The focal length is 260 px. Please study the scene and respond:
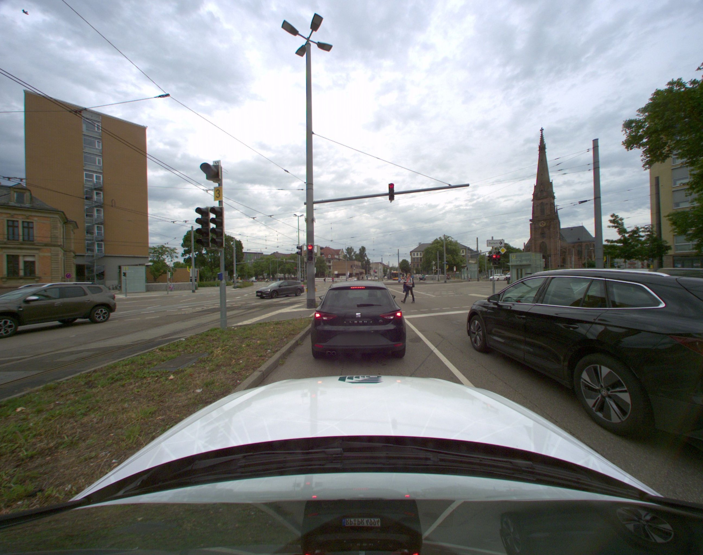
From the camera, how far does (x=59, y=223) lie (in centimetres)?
3582

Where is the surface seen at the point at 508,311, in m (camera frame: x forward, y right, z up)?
(4.20, 2.43, -0.56)

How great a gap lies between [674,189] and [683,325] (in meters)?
49.2

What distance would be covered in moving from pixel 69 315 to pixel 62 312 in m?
0.25

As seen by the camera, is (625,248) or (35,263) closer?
(625,248)

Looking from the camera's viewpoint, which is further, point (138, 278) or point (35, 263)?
point (138, 278)

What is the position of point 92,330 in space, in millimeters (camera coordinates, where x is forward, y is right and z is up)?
(8819, -8846, -1806)

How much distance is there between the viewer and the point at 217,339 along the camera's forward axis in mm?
6494

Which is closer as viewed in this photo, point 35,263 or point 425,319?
point 425,319

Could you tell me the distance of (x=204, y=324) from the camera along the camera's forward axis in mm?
9537

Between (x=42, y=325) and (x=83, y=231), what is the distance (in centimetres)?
6589

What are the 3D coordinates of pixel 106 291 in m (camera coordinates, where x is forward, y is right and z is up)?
(11.14, -10.59, -0.66)

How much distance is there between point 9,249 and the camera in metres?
31.1

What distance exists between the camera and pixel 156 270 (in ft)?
204

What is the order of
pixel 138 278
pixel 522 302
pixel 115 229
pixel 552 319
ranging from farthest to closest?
pixel 115 229, pixel 138 278, pixel 522 302, pixel 552 319

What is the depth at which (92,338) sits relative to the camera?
24.6 ft

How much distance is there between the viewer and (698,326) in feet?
6.72

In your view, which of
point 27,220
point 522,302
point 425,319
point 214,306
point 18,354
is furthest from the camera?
point 27,220

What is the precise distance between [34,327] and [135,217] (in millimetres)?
67320

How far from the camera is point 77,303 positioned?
10016 mm

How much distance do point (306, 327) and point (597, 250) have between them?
20.4 m

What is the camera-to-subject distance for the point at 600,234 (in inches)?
685

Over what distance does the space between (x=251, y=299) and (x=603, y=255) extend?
2558cm
